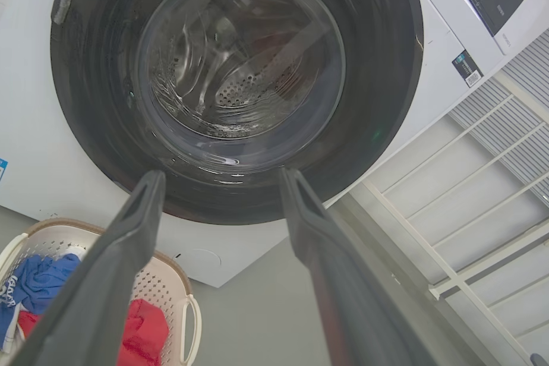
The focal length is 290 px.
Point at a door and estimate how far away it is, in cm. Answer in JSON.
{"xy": [95, 101], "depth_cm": 40.2}
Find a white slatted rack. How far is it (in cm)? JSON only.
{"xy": [529, 235], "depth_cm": 145.6}
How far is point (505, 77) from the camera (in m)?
1.545
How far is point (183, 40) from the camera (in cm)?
42.3
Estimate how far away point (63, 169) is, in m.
0.495
